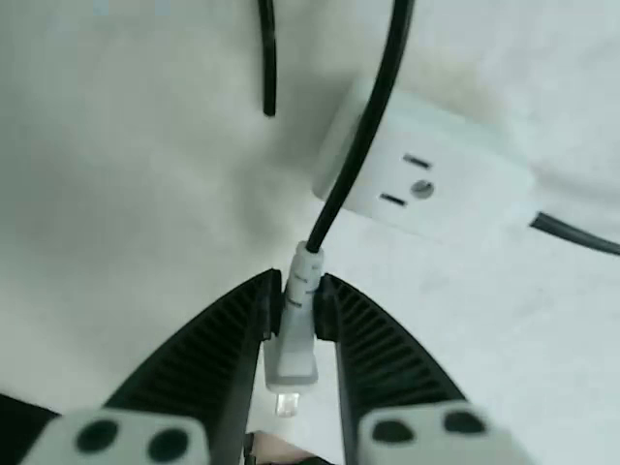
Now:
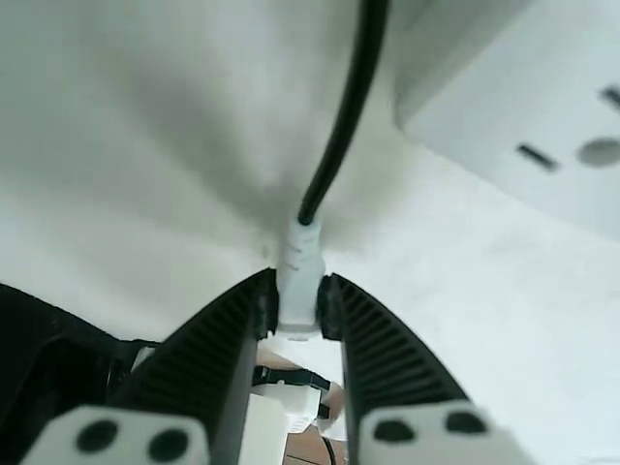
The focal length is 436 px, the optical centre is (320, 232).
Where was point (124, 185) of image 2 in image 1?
[153, 288]
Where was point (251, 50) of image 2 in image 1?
[235, 180]
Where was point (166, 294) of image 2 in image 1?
hidden
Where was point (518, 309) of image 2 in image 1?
[462, 342]
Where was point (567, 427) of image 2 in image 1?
out of view
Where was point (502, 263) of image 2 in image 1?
[433, 302]
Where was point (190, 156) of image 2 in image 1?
[201, 256]
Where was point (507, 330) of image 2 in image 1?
[463, 367]
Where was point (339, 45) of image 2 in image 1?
[285, 169]
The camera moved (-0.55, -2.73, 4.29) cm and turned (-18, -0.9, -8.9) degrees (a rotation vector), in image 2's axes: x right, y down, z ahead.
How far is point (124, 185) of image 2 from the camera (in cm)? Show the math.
Same point in image 1: (153, 288)
Lens distortion: small
Without the rotation = (153, 288) rotated by (18, 0.9, 8.9) degrees = (162, 124)
Disparity in y = 124 − 185 = -61 px
Pixels from centre = 124 − 232 = -108 px
Depth = (focal length × move down − pixels from centre × move ahead) / disparity = (436 × (-2.73) − (-108) × 4.29) / (-61) = (-1190.28 − (-463.32)) / (-61) = -726.96 / (-61) = 11.9 cm
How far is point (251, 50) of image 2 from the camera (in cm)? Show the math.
Same point in image 1: (235, 180)
Lens distortion: small
Without the rotation = (235, 180) rotated by (18, 0.9, 8.9) degrees = (255, 18)
Disparity in y = 18 − 50 = -32 px
Pixels from centre = 18 − 232 = -214 px
Depth = (focal length × move down − pixels from centre × move ahead) / disparity = (436 × (-2.73) − (-214) × 4.29) / (-32) = (-1190.28 − (-918.06)) / (-32) = -272.22 / (-32) = 8.5 cm
